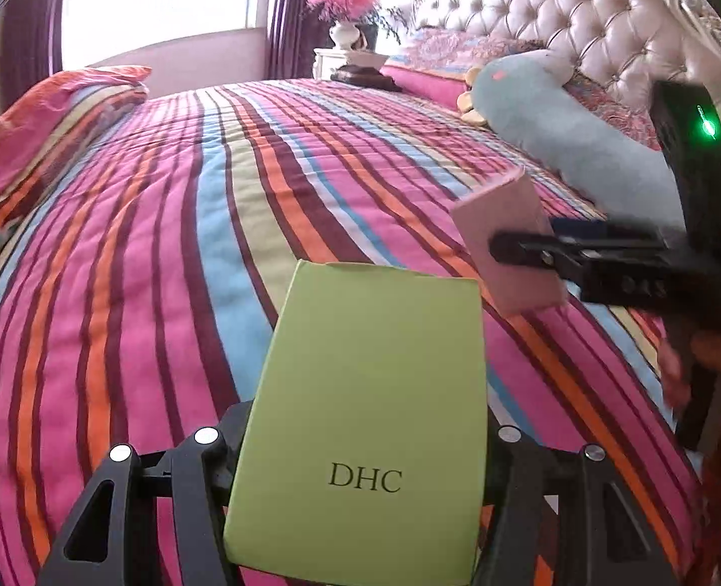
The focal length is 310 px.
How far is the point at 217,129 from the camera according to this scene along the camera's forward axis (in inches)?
17.37

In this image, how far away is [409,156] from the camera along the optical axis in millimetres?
409

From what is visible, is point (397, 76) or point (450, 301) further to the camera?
point (397, 76)

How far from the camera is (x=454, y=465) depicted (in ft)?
0.224

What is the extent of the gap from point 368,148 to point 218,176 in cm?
21.3

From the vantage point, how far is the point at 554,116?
1.703ft

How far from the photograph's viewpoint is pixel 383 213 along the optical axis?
0.911 feet

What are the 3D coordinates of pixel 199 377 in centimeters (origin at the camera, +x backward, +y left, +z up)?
(-14.4, 8.5, -4.4)

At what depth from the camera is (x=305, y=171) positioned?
0.324 meters

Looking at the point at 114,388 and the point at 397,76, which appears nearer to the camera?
the point at 114,388

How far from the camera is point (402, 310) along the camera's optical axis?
101 millimetres

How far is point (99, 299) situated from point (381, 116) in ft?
2.040

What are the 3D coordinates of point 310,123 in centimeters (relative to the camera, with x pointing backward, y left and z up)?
(-48.5, 8.7, 30.0)

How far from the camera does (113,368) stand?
13.4 cm

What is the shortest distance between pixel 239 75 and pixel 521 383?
2647 mm

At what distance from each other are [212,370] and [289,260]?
9.8 centimetres

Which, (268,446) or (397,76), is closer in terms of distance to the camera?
(268,446)
